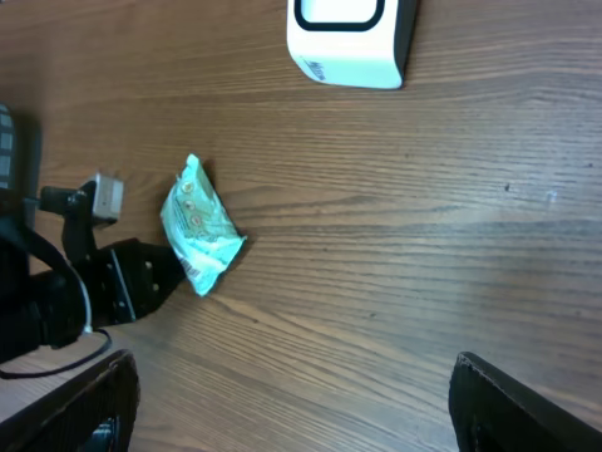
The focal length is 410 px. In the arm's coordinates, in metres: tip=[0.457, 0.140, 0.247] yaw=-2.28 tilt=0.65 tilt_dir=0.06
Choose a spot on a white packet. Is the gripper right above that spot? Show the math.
White packet: at (205, 240)
Going straight down, the gripper lands at: (446, 276)
Offset right in the picture ≈ -0.228 m
Offset up in the picture ≈ 0.026 m
Picture right, in the arm's axes = (cos(yaw), sin(yaw)) = (cos(-2.28), sin(-2.28)) = (-0.651, -0.759)
Picture up, in the arm's axes = (-sin(yaw), cos(yaw)) = (0.759, -0.651)
Move = offset right × picture right + offset up × picture up = -0.228 × (-0.651, -0.759) + 0.026 × (0.759, -0.651) = (0.168, 0.156) m
New position = tip + move = (0.457, 0.140) + (0.168, 0.156) = (0.625, 0.296) m
Length of the move = √(0.168² + 0.156²) = 0.229 m
Lined up (within 0.02 m)? 0.229 ≥ 0.02, so no
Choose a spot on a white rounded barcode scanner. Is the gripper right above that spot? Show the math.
White rounded barcode scanner: at (350, 35)
Going straight down, the gripper lands at: (446, 276)
Offset right in the picture ≈ -0.057 m
Offset up in the picture ≈ 0.177 m
Picture right, in the arm's axes = (cos(yaw), sin(yaw)) = (cos(-2.28), sin(-2.28)) = (-0.651, -0.759)
Picture up, in the arm's axes = (-sin(yaw), cos(yaw)) = (0.759, -0.651)
Move = offset right × picture right + offset up × picture up = -0.057 × (-0.651, -0.759) + 0.177 × (0.759, -0.651) = (0.171, -0.072) m
New position = tip + move = (0.457, 0.140) + (0.171, -0.072) = (0.628, 0.068) m
Length of the move = √(0.171² + (-0.072)²) = 0.186 m
Lined up (within 0.02 m)? 0.186 ≥ 0.02, so no
